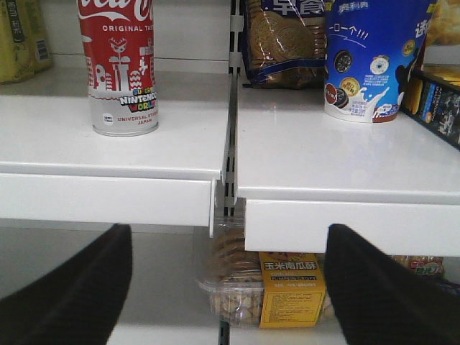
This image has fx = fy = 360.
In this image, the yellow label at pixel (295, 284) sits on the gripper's right.
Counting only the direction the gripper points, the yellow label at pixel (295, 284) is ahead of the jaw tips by 23.6 cm.
